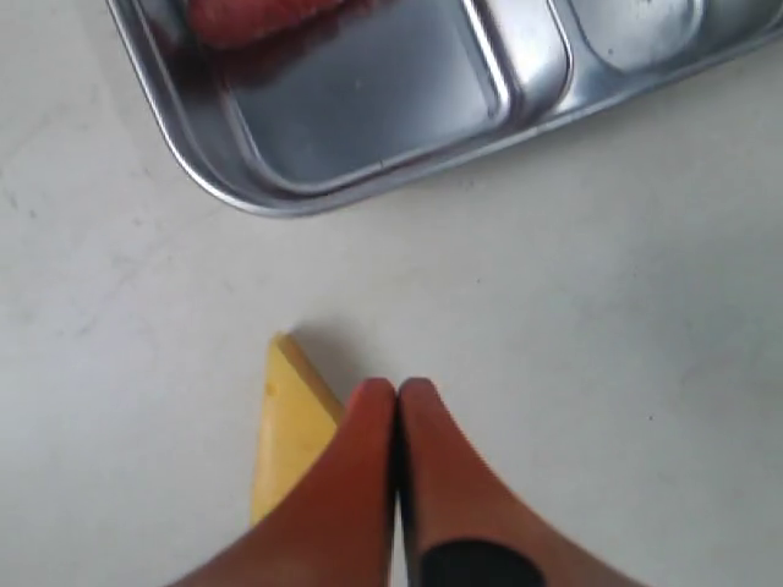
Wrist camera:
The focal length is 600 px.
Relative to the end effector, the red sausage falls on the left.
Lining my fingers up with the yellow cheese takes a sideways move of 3.4 centimetres left.
Depth-wise, along the approach, the red sausage lies in front of the fingers by 13.3 centimetres.
